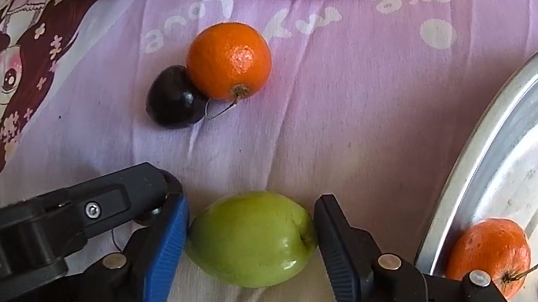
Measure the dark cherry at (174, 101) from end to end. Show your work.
Real size ≈ 2.7 cm
Edges: (157, 77), (191, 124)
Size in pixels = sqrt((191 - 157)^2 + (124 - 77)^2) = 58 px
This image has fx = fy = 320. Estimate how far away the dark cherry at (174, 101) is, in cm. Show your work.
Depth = focal length * real size / size in pixels = 320 * 2.7 / 58 = 14.9 cm
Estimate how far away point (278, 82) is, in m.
0.149
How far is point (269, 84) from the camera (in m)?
0.150
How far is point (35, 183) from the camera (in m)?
0.172
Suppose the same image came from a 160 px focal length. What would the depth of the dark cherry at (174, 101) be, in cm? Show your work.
Depth = focal length * real size / size in pixels = 160 * 2.7 / 58 = 7.4 cm
